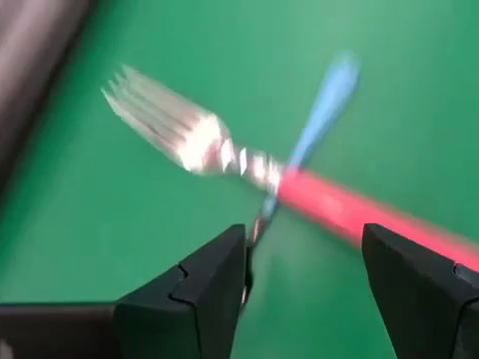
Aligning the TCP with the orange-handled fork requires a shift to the left.
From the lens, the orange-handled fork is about 18 centimeters away.
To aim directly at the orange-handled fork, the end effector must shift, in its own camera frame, up.
